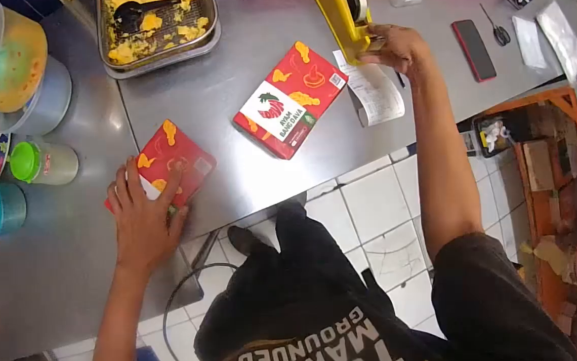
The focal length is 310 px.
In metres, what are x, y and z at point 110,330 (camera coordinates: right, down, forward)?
(-0.247, 0.206, 0.345)

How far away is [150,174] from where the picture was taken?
1.493 feet

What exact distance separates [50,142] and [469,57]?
914 millimetres

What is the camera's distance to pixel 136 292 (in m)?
0.39

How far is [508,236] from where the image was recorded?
4.892ft

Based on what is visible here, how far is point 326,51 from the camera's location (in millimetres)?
607

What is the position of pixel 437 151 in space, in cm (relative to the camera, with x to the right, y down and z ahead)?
(19.1, -3.8, 37.0)

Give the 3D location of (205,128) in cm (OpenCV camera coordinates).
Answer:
(-15.3, -9.6, 55.4)

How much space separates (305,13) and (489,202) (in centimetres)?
158.2

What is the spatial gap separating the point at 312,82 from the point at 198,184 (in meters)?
0.24

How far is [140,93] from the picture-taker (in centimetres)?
52.9

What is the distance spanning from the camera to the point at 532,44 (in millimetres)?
620

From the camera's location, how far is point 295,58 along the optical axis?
490mm

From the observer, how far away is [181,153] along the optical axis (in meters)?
0.47

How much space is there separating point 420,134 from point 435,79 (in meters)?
0.08

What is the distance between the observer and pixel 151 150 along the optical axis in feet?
1.50

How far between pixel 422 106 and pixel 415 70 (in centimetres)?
5.7

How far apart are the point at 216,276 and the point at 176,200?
105.6 centimetres
